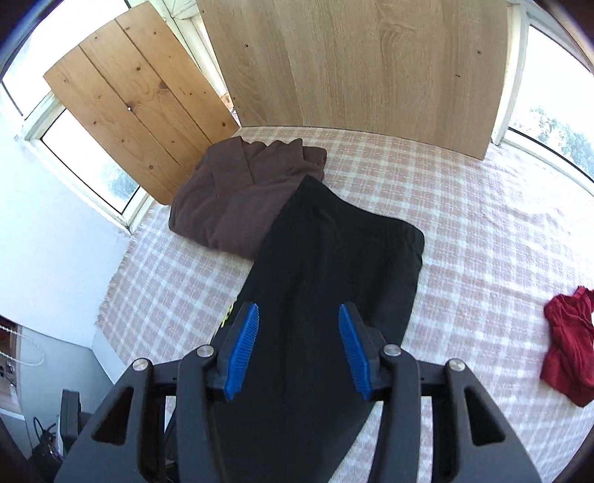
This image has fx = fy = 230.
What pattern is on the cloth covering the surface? It has a checked pattern of pale pinkish-beige and white.
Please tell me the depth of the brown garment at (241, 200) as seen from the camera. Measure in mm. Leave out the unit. 298
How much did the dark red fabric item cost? The photo doesn't show a price, so I can't tell what it cost.
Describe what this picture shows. Two black robot grippers with blue tips reach over a cloth-covered surface holding a black garment, a folded brown garment and a dark red piece of fabric, with wooden boards and windows behind.
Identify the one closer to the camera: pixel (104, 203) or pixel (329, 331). pixel (329, 331)
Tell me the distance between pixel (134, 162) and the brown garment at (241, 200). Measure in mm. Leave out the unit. 256
